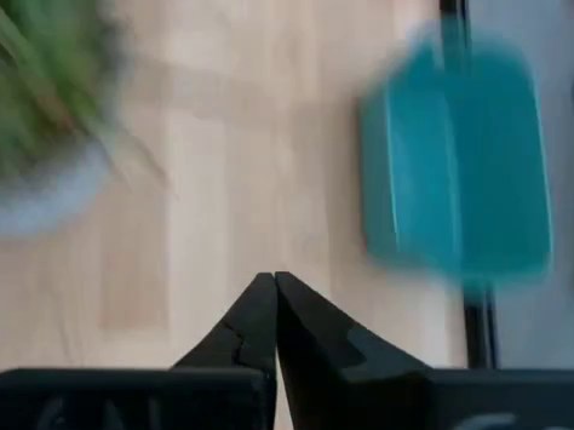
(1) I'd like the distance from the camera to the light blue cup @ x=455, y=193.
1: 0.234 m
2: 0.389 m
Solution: 2
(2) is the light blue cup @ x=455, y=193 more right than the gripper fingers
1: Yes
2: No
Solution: 1
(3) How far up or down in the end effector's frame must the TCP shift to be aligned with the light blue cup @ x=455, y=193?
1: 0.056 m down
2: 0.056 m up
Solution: 1
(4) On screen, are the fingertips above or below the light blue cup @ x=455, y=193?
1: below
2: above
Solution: 1
